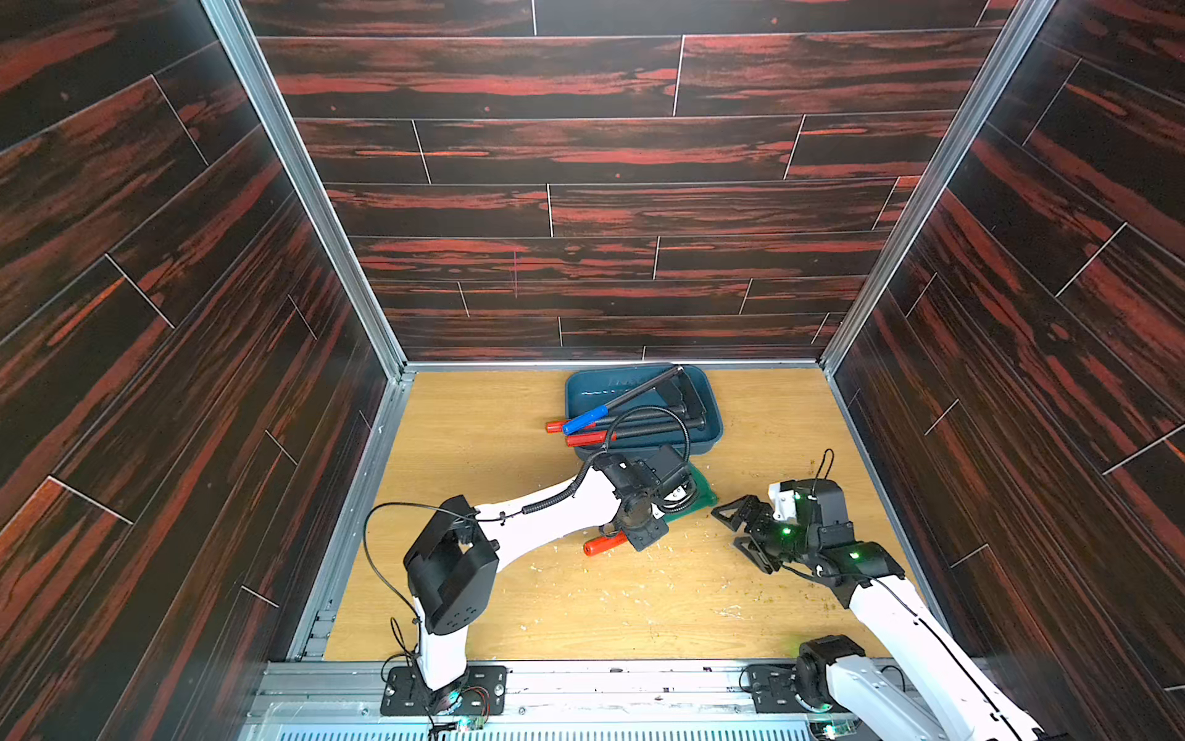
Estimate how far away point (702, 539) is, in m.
0.93
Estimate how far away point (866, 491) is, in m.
1.00
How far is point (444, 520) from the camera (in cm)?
48.2
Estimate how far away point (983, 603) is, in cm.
77.7
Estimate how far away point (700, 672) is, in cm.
78.2
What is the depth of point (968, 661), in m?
0.46
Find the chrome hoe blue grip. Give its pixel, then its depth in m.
(588, 418), 0.978 m
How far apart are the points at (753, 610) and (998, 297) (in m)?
0.67
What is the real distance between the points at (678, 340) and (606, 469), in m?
0.72
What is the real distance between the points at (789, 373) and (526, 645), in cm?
93.1
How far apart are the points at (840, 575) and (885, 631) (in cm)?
7.3
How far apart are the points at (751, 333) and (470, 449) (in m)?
0.78
